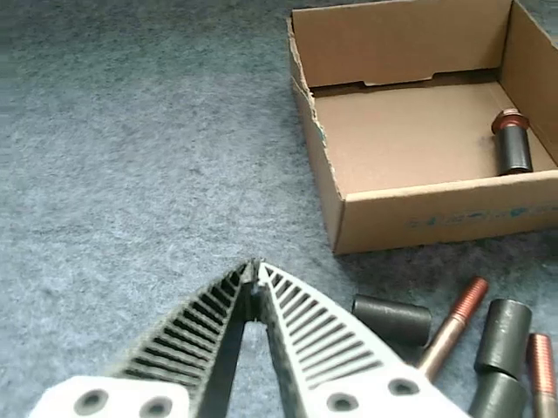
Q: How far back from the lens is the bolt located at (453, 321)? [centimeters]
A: 18.4 centimeters
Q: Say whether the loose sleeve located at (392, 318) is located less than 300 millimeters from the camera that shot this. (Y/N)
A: Y
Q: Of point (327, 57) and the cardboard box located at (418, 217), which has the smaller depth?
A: The cardboard box located at (418, 217)
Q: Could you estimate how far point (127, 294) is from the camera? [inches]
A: 8.1 inches
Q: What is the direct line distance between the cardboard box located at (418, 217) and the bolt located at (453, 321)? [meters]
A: 0.051 meters
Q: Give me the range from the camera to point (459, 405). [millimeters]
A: 172 millimeters
